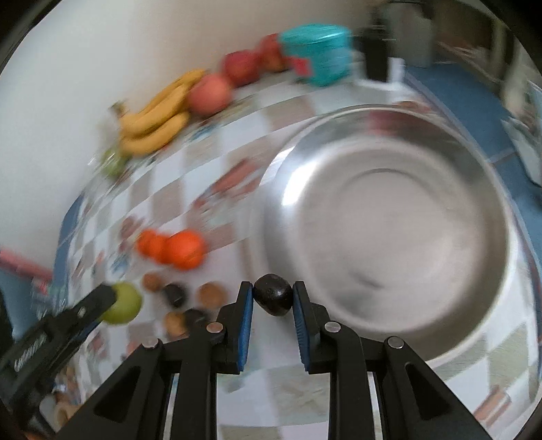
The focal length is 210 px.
> Could you check which is nearer to the camera, the small dark fruit near <272, 300> or the silver bowl near <401, 221>?
The small dark fruit
> Which of the spot at pixel <187, 266> and the spot at pixel <193, 84> is at the front, depth-wise?
The spot at pixel <187, 266>
> What's the camera depth reading for the spot at pixel <375, 277>?
14.8 cm
> What's the additional depth of the spot at pixel <257, 160> compared with the spot at pixel <371, 327>?
10.4 cm
> does the spot at pixel <232, 372> sit further than 3 cm away from the lens
(yes/no)
Yes
> Along the viewing direction, how far away is the spot at pixel <338, 307>?
14.8 cm
> In the actual world, the small dark fruit near <272, 300> is how far from the silver bowl near <401, 221>?
12.8 cm
